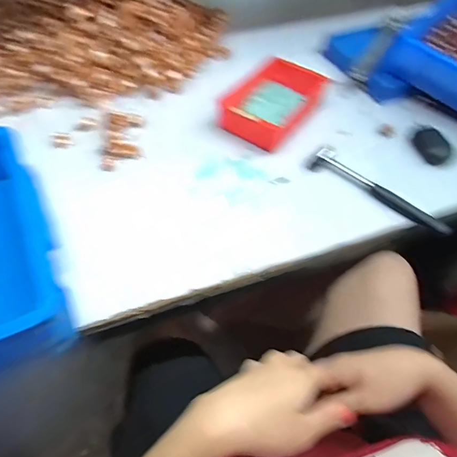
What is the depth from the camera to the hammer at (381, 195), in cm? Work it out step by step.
Opposite edges: (310, 158), (452, 230)
Actual span across the view ≈ 26.0 cm
Apparent span = √((452 - 310)² + (230 - 158)²) = 159 px
Focal length ≈ 350 px
Distance = focal length · actual span / apparent span = 350 · 26.0 / 159 = 57.2 cm
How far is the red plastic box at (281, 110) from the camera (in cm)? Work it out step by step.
Opposite edges: (236, 136), (305, 67)
Actual span across the view ≈ 18.5 cm
Apparent span = √((305 - 236)² + (136 - 67)²) = 98 px
Distance = focal length · actual span / apparent span = 350 · 18.5 / 98 = 66.1 cm
